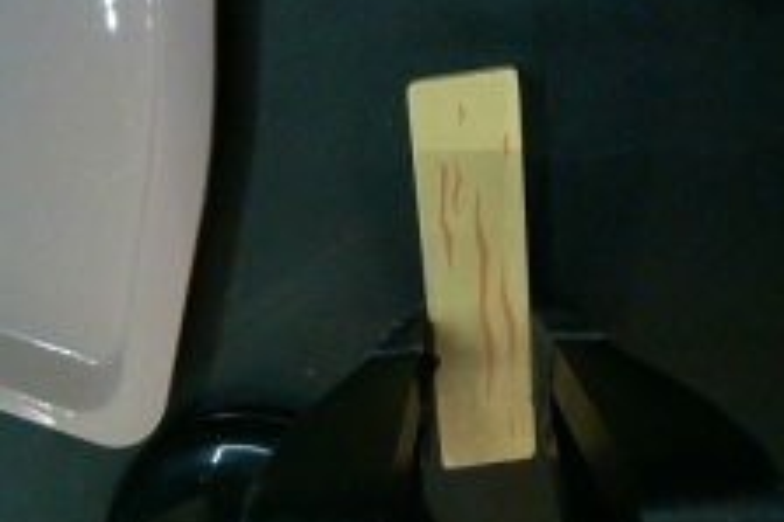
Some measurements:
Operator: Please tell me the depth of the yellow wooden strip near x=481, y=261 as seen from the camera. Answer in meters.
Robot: 0.124
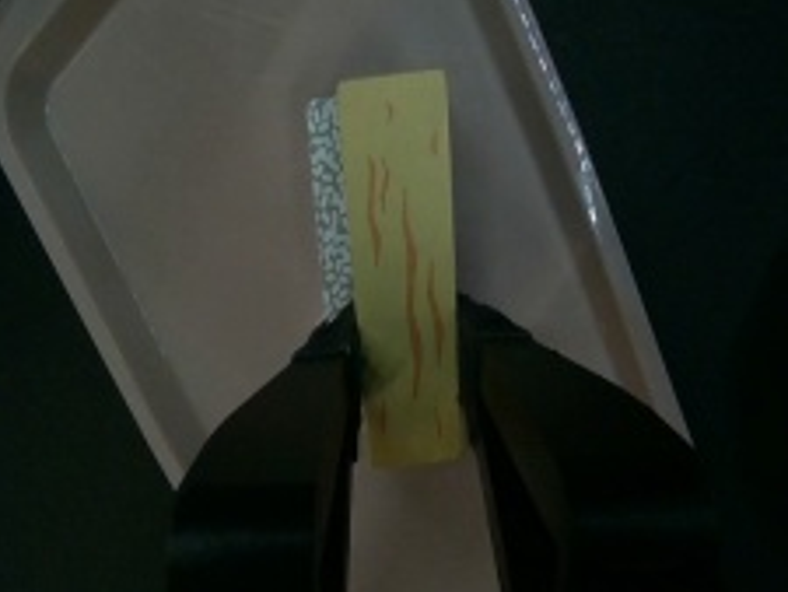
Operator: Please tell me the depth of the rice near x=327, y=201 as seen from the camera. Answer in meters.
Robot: 0.143
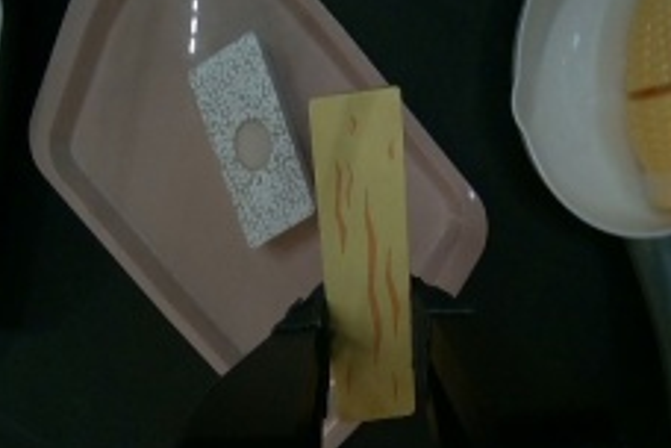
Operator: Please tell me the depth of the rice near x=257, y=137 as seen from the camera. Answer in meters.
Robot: 0.216
